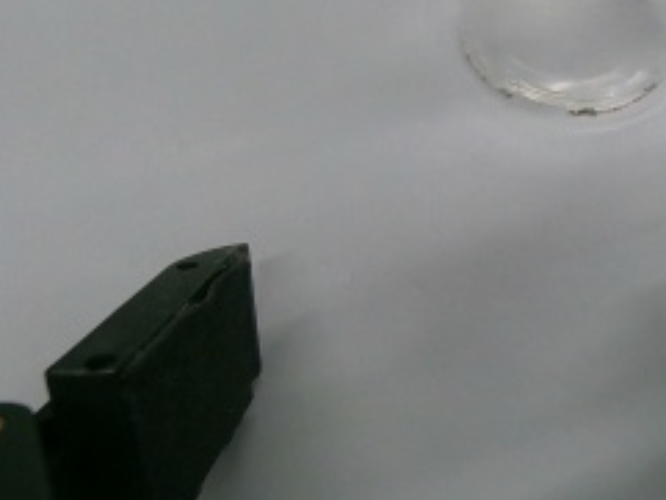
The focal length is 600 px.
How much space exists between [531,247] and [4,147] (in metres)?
0.112

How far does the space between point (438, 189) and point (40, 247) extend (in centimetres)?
7.7

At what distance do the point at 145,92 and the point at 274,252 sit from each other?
5.3 cm

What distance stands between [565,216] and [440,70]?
4.5 cm

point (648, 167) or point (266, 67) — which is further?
point (266, 67)

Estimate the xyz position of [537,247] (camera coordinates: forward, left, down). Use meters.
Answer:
(0.109, -0.039, -0.001)

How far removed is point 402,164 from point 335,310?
0.034 metres

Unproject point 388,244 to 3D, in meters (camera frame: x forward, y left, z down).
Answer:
(0.114, -0.011, -0.001)

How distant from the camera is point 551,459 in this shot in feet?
0.298

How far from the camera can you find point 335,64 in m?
0.138

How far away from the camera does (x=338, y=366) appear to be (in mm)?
104

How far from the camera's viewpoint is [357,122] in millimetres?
129

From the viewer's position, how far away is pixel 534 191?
114mm

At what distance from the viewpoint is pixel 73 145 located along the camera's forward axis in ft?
0.448

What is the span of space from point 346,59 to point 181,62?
0.125 feet

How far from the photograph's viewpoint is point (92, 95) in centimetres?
14.3

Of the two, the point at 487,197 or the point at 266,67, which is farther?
the point at 266,67

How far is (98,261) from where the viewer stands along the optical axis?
12.2cm

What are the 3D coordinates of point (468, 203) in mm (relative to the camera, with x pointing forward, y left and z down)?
(115, -27, -9)

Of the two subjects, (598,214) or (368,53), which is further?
(368,53)

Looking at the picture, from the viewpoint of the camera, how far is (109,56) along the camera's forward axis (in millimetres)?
148
